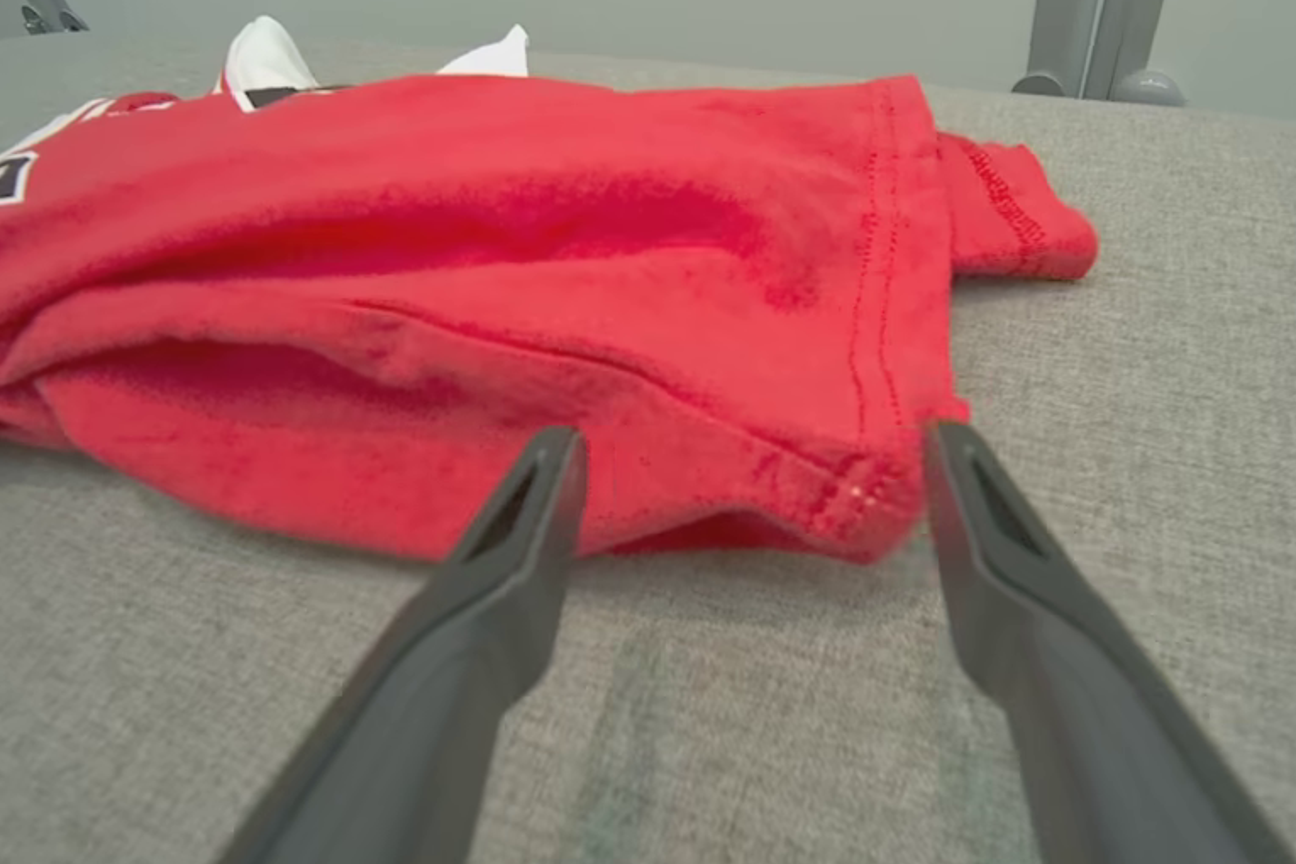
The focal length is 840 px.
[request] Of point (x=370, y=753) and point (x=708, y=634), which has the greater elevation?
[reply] point (x=370, y=753)
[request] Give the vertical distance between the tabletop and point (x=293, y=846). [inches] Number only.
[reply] 2.6
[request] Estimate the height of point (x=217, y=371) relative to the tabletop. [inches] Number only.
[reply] 1.2
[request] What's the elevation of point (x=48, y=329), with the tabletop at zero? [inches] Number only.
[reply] 1.7
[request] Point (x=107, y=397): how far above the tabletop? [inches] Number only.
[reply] 1.2
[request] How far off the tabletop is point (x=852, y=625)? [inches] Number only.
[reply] 0.0
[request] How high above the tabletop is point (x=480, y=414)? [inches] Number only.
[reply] 1.1
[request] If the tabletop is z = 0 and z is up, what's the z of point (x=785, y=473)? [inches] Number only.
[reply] 1.2
